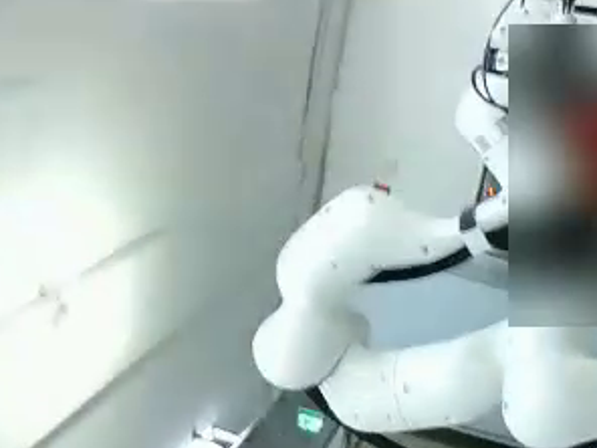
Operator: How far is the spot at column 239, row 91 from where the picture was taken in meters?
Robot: 3.73 m.
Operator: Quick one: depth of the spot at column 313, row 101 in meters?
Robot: 4.77 m.
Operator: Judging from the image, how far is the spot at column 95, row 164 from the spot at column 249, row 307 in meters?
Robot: 2.05 m.
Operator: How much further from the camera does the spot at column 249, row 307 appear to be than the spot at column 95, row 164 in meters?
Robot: 1.86 m.
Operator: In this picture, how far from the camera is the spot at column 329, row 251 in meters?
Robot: 0.84 m.
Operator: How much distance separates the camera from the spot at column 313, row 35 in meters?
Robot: 4.54 m.
